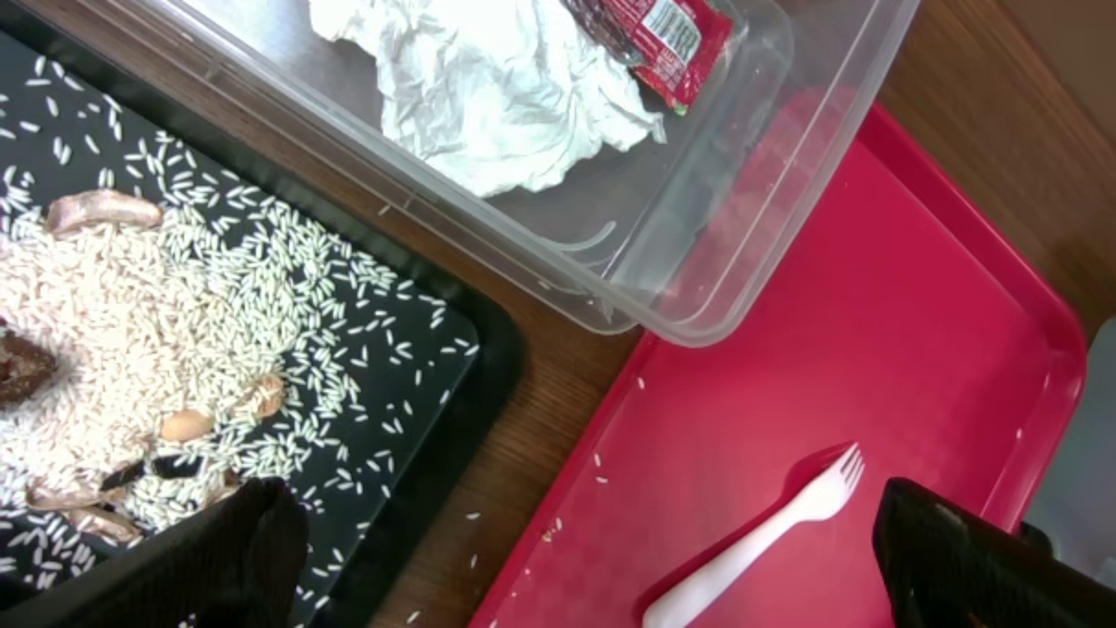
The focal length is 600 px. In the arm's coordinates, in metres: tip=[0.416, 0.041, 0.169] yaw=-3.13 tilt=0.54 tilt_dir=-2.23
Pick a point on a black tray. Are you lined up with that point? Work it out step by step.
Black tray: pixel (461, 391)
Spot straight below the gripper: (446, 357)
Error right in the image ≈ 0.007 m
Error up in the image ≈ -0.015 m
Image right, in the arm's axes = (cos(yaw), sin(yaw)) = (cos(-3.13), sin(-3.13)) = (-1.000, -0.012)
Image up, in the arm's axes = (-sin(yaw), cos(yaw)) = (0.012, -1.000)
Move = error right · image right + error up · image up = 0.007 · (-1.000, -0.012) + (-0.015) · (0.012, -1.000) = (-0.007, 0.015) m
Target = tip + move = (0.416, 0.041) + (-0.007, 0.015) = (0.409, 0.056) m
Length of the move = √((-0.007)² + 0.015²) = 0.017 m
Lined up (within 0.02 m)? 0.017 < 0.02, so yes
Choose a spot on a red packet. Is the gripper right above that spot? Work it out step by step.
Red packet: pixel (676, 28)
Spot straight below the gripper: (446, 357)
Error right in the image ≈ 0.100 m
Error up in the image ≈ 0.150 m
Image right, in the arm's axes = (cos(yaw), sin(yaw)) = (cos(-3.13), sin(-3.13)) = (-1.000, -0.012)
Image up, in the arm's axes = (-sin(yaw), cos(yaw)) = (0.012, -1.000)
Move = error right · image right + error up · image up = 0.100 · (-1.000, -0.012) + 0.150 · (0.012, -1.000) = (-0.098, -0.151) m
Target = tip + move = (0.416, 0.041) + (-0.098, -0.151) = (0.318, -0.110) m
Length of the move = √((-0.098)² + (-0.151)²) = 0.180 m
Lined up (within 0.02 m)? 0.180 ≥ 0.02, so no
